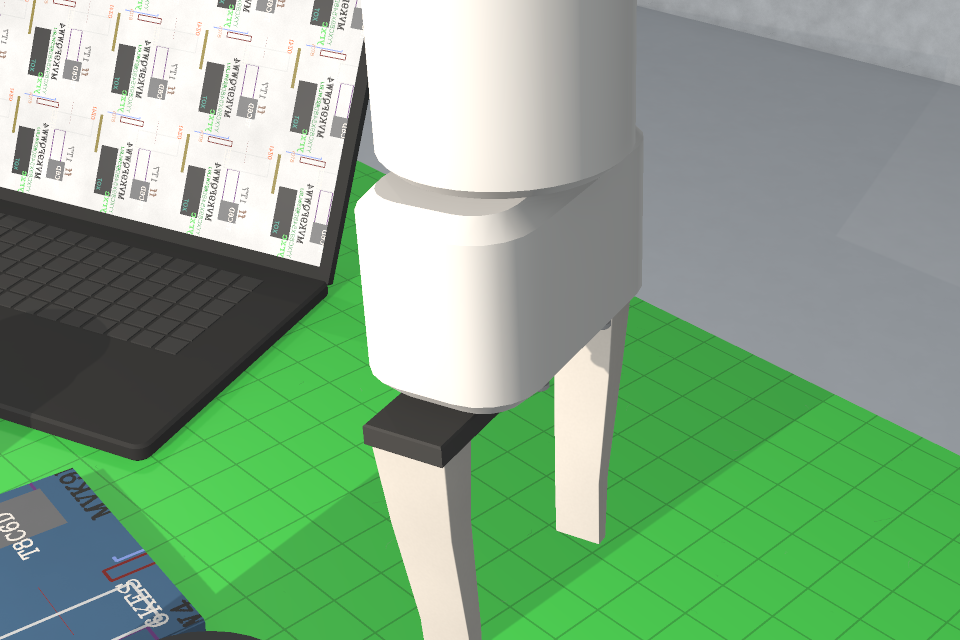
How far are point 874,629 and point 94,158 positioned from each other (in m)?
0.667

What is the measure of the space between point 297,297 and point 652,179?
6.303 ft

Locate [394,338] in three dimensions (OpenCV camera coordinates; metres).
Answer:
(-0.020, 0.004, 0.329)

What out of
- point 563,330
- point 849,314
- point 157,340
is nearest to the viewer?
point 563,330

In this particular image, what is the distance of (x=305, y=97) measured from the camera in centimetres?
101.1

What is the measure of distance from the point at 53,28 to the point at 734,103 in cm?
233.2

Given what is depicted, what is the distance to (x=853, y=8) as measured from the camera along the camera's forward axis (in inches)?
135.83

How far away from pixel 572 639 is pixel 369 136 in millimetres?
2321

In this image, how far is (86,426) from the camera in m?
0.848

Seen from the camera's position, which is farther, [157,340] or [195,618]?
[157,340]

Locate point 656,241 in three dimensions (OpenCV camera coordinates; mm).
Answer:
(326, -145, 2599)

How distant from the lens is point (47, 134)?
3.569 ft

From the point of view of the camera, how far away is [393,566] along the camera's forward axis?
0.768 meters

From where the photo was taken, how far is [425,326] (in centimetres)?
32.2

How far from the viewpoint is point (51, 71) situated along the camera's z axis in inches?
42.67

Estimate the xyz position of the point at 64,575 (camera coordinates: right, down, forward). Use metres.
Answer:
(-0.215, 0.132, 0.728)

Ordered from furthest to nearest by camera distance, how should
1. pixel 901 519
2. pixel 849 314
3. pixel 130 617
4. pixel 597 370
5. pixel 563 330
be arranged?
pixel 849 314, pixel 901 519, pixel 130 617, pixel 597 370, pixel 563 330

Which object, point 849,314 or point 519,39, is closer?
point 519,39

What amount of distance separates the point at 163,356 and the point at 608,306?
61.0 cm

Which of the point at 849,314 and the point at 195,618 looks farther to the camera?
the point at 849,314

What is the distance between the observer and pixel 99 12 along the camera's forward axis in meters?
1.066

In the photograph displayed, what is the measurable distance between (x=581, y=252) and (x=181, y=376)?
60.5cm

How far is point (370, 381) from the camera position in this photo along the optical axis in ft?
3.035
